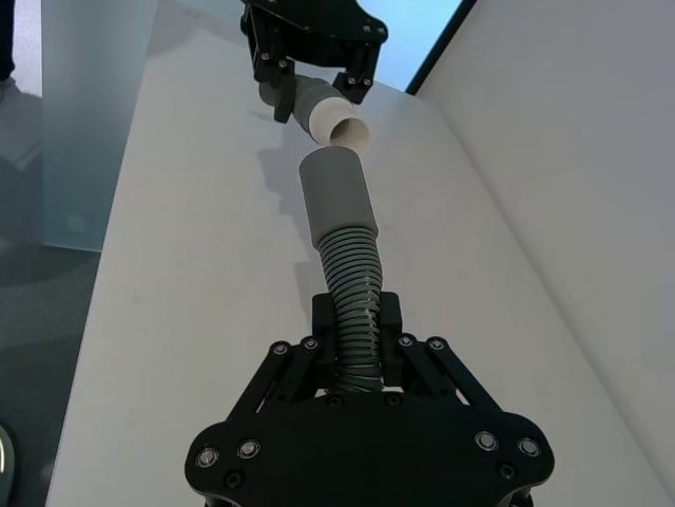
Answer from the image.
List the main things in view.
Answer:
Two black grippers, a ribbed grey hose, a white-ended tube, a pale table
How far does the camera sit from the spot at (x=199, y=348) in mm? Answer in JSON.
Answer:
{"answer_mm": 277}
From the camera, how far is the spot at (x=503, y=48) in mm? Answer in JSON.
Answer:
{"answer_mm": 729}
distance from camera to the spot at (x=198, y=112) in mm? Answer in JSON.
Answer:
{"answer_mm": 444}
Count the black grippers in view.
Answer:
Two
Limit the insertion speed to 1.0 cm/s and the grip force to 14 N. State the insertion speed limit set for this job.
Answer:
1.0 cm/s
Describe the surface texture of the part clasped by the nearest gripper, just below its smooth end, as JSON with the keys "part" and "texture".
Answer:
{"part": "hose", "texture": "ribbed"}
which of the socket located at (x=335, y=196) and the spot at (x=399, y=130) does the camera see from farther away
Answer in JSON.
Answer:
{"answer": "spot at (x=399, y=130)"}
